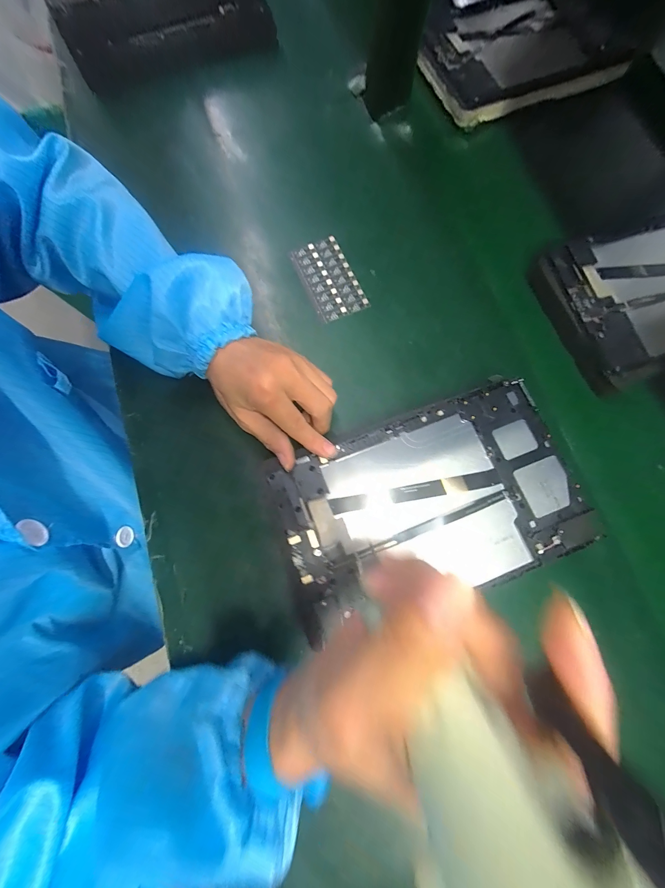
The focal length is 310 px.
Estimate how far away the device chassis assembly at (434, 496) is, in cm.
25.5
